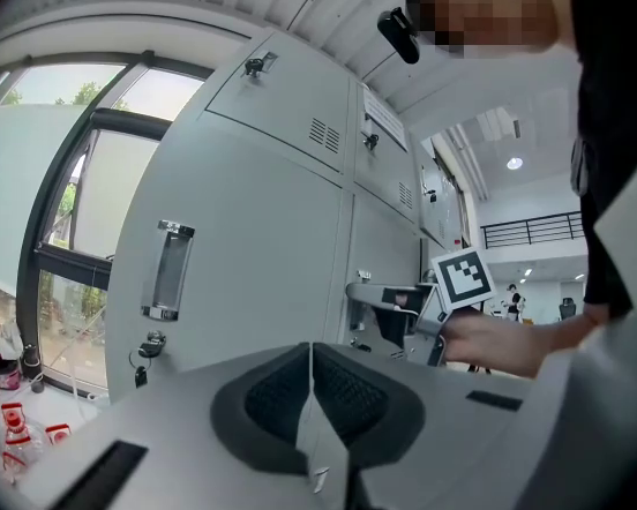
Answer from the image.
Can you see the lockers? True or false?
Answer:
True
